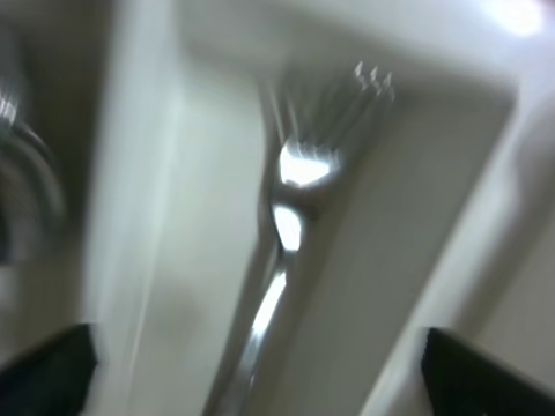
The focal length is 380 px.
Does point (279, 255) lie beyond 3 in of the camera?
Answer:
Yes
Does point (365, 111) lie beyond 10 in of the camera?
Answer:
No
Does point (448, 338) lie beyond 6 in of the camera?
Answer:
No
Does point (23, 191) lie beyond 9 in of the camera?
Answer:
No
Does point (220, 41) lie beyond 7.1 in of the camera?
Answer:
No
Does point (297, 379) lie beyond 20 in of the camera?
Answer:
No
